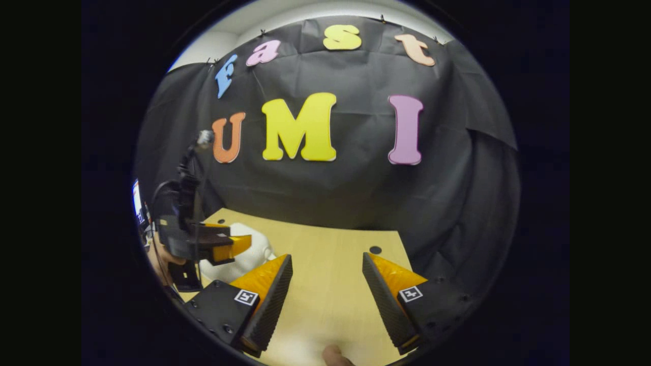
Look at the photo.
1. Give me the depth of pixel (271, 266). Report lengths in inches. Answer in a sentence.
From the look of it, pixel (271, 266) is 4.8 in from the camera.
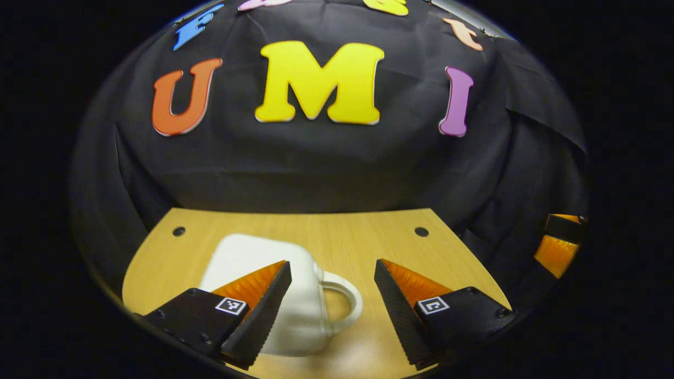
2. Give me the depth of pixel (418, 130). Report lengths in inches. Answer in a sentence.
From the look of it, pixel (418, 130) is 17.5 in from the camera.
